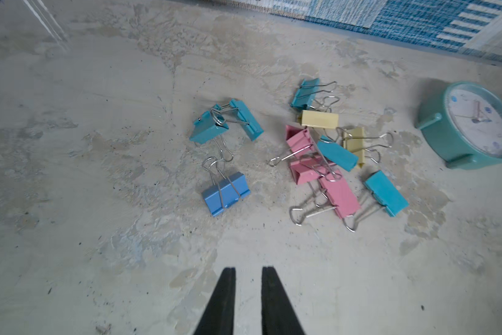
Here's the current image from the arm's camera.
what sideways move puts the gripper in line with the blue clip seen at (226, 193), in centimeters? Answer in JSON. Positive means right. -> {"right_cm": -2.7}
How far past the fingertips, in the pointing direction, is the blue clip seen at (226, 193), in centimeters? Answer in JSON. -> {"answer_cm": 12.9}
